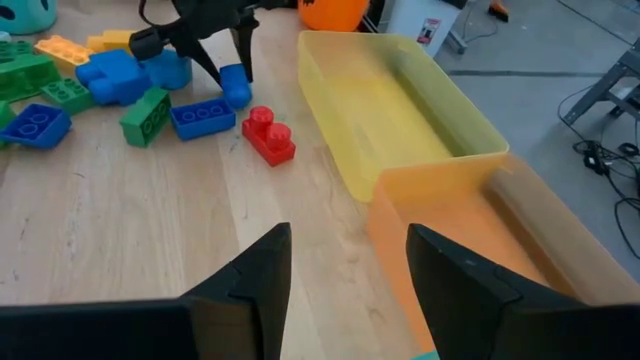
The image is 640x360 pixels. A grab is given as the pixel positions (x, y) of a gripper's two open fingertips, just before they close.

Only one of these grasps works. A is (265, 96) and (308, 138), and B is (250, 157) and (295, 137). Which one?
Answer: B

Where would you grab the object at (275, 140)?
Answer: [[233, 139], [301, 142]]

